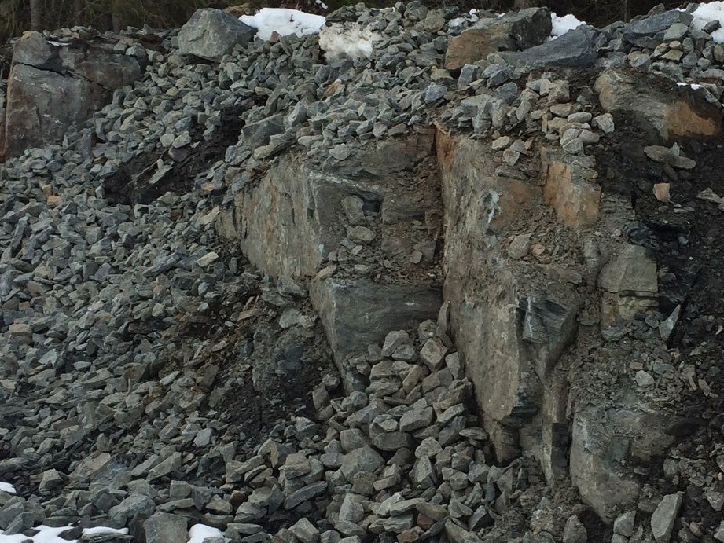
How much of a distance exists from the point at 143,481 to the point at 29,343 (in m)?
4.36

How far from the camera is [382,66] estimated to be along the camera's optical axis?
436 inches

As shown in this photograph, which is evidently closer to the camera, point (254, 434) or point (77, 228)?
point (254, 434)

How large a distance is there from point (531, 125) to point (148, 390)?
4.67 m

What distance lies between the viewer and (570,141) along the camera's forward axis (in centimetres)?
754

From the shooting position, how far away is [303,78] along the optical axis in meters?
12.4

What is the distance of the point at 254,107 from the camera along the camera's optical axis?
42.1 ft

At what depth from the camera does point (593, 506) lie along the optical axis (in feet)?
20.7

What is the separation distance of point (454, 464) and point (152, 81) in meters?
9.89

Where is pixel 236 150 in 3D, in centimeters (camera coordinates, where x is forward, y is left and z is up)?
(1173, 150, 147)

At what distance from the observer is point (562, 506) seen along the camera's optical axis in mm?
6475

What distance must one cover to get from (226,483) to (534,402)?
2839mm

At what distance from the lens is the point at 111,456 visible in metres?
8.94

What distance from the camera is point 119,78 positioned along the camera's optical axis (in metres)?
15.5

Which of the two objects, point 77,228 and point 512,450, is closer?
point 512,450

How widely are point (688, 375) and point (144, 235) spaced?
8.07 meters

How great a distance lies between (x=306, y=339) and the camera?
8.98 m

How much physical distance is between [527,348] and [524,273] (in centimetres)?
63

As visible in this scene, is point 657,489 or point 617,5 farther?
point 617,5

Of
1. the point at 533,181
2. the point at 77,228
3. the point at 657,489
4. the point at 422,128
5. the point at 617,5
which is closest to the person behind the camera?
the point at 657,489

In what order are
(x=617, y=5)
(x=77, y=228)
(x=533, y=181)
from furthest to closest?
(x=617, y=5) → (x=77, y=228) → (x=533, y=181)

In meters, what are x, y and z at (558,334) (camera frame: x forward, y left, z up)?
(6.91, -1.53, -0.49)

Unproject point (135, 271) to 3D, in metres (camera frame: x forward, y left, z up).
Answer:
(11.70, 2.72, -0.03)
